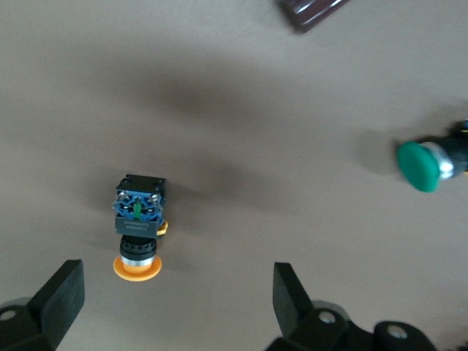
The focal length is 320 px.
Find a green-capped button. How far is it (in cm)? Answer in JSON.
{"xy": [419, 165], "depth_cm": 22.5}
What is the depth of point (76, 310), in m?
0.142
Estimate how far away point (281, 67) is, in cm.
22.9
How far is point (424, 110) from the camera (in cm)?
23.5
